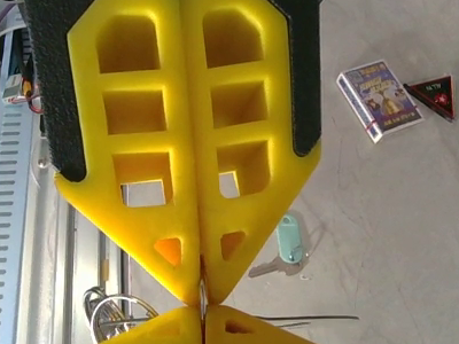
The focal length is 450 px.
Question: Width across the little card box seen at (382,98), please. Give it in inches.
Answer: Width-wise, the little card box seen at (382,98) comes in at 2.6 inches.

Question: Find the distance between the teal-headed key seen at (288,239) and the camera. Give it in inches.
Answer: The depth of the teal-headed key seen at (288,239) is 17.2 inches.

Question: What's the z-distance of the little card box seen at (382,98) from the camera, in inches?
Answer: Measured from the camera, the little card box seen at (382,98) is 19.5 inches away.

